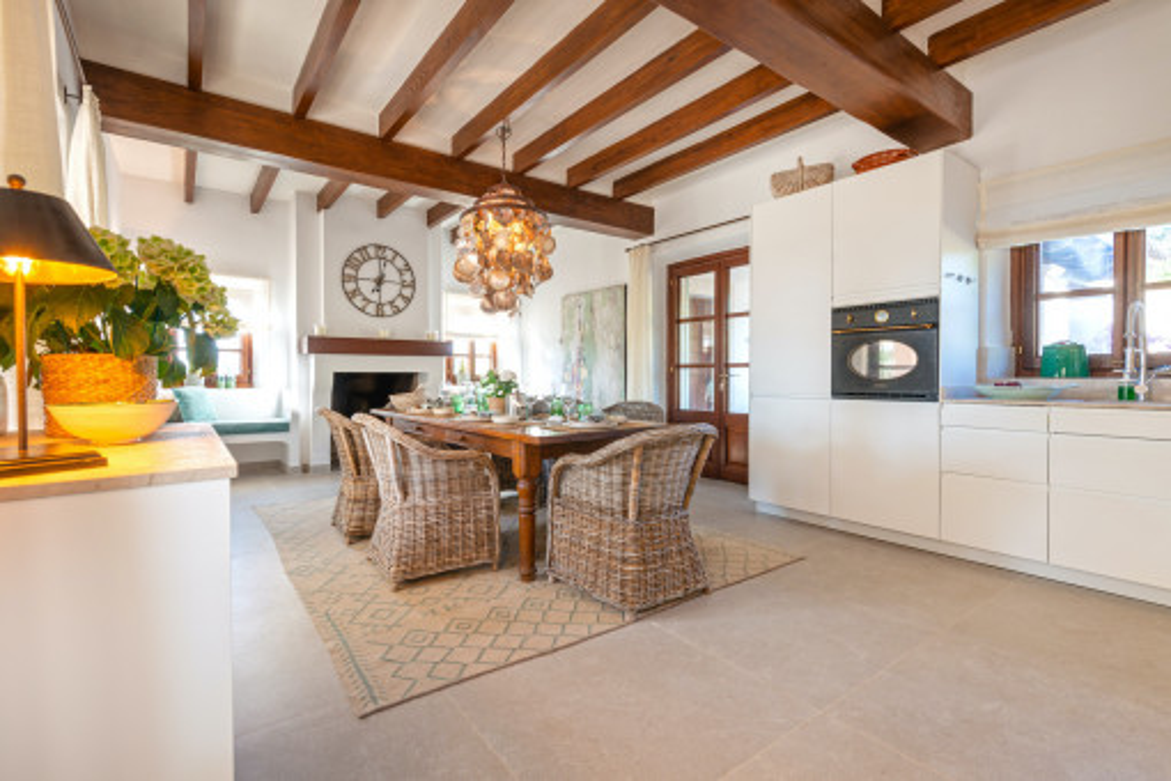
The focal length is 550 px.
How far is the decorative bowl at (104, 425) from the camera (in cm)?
118.4
